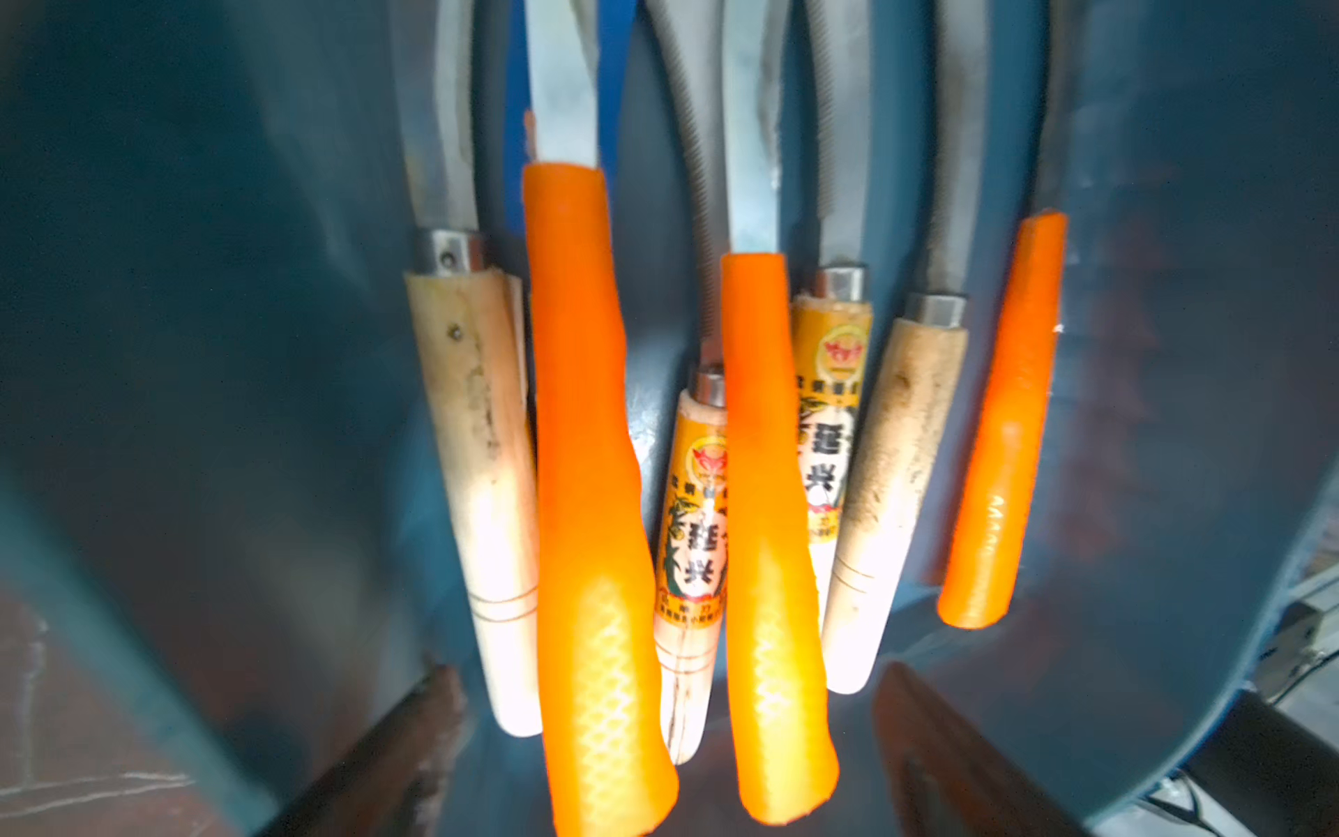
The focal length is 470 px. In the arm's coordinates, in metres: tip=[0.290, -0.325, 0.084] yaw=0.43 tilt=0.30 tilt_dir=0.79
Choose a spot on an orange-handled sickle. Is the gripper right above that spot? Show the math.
Orange-handled sickle: at (611, 771)
Where the gripper would land: (650, 623)
Gap right in the image ≈ -0.012 m
Gap up in the image ≈ -0.031 m
Image right, in the arm's axes = (cos(yaw), sin(yaw)) = (cos(0.43), sin(0.43)) = (0.909, 0.417)
Image up, in the arm's axes = (-sin(yaw), cos(yaw)) = (-0.417, 0.909)
Move = gap right · image right + gap up · image up = -0.012 · (0.909, 0.417) + (-0.031) · (-0.417, 0.909) = (0.002, -0.033) m
Goal = tip + move = (0.290, -0.325) + (0.002, -0.033) = (0.292, -0.358) m
Length of the move = √(0.002² + (-0.033)²) = 0.033 m
Lined up (within 0.02 m)? 0.033 ≥ 0.02, so no
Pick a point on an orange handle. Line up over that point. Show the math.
Orange handle: at (973, 600)
Where the gripper would land: (650, 623)
Gap right in the image ≈ 0.138 m
Gap up in the image ≈ -0.049 m (measured parallel to the ground, though from here the point appears above the landing spot)
Image right, in the arm's axes = (cos(yaw), sin(yaw)) = (cos(0.43), sin(0.43)) = (0.909, 0.417)
Image up, in the arm's axes = (-sin(yaw), cos(yaw)) = (-0.417, 0.909)
Move = gap right · image right + gap up · image up = 0.138 · (0.909, 0.417) + (-0.049) · (-0.417, 0.909) = (0.146, 0.013) m
Goal = tip + move = (0.290, -0.325) + (0.146, 0.013) = (0.436, -0.312) m
Length of the move = √(0.146² + 0.013²) = 0.147 m
Already lined up (within 0.02 m)? 0.147 ≥ 0.02, so no
